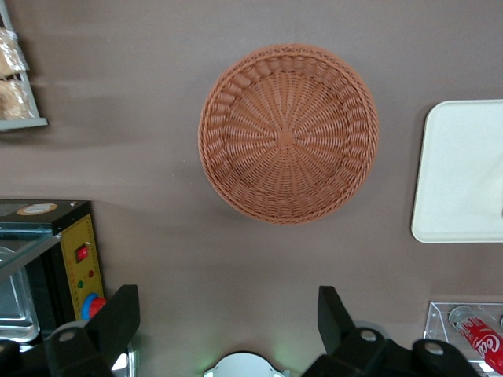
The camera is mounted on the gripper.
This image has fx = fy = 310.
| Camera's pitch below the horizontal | 73 degrees |
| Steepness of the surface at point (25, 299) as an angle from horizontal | 22 degrees |
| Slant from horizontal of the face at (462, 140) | 1 degree |
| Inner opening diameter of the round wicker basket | 27.3 cm |
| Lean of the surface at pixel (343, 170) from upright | 39 degrees |
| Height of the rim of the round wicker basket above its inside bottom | 4.4 cm |
